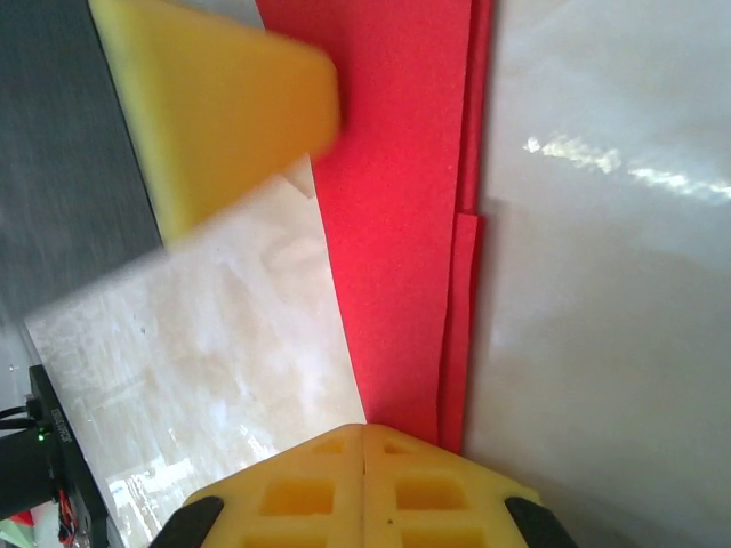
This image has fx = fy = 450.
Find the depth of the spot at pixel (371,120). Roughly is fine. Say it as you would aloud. seventy-eight millimetres
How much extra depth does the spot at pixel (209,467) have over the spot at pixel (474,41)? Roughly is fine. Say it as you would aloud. ninety-six millimetres
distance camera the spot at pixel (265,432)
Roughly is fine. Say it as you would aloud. one hundred twenty-seven millimetres
